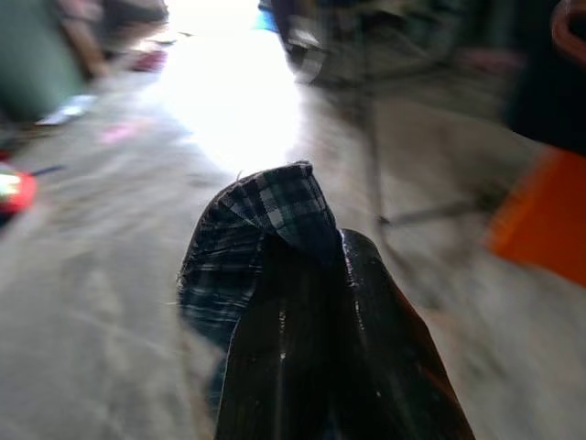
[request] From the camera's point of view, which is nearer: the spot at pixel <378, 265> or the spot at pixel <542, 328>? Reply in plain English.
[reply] Of the spot at pixel <378, 265> and the spot at pixel <542, 328>, the one in front from the camera's view is the spot at pixel <378, 265>.
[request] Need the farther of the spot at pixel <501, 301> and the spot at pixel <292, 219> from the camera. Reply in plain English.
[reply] As for the spot at pixel <501, 301> and the spot at pixel <292, 219>, the farther away is the spot at pixel <501, 301>.
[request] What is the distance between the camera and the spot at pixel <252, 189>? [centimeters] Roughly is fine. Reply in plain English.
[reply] From the viewpoint of this photo, the spot at pixel <252, 189> is 7cm away.
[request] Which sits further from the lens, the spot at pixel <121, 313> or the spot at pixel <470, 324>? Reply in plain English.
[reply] As for the spot at pixel <470, 324> and the spot at pixel <121, 313>, the farther away is the spot at pixel <121, 313>.
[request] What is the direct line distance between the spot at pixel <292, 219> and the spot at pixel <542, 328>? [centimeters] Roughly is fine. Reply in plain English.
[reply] The vector from the spot at pixel <292, 219> to the spot at pixel <542, 328> has a length of 89cm.
